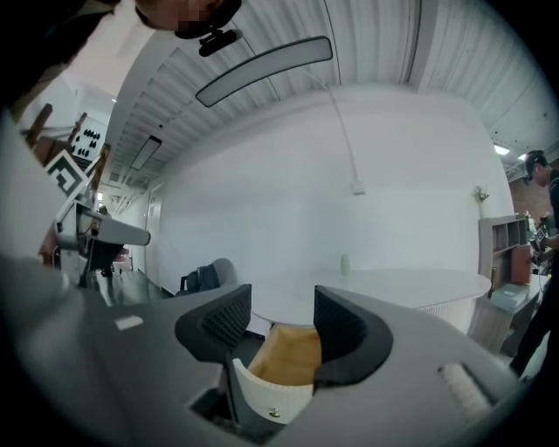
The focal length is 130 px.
**Question:** Guess how far the spot at (301, 306) is from the lens. A rough figure will do.
**Answer:** About 0.40 m.

**Question:** As seen in the photo, which lies farther from the camera: the spot at (169, 186) or the spot at (294, 209)?
**Answer:** It would be the spot at (169, 186).

**Question:** what depth is the spot at (284, 230) at
A rough figure will do.
**Answer:** Close to 0.97 m.

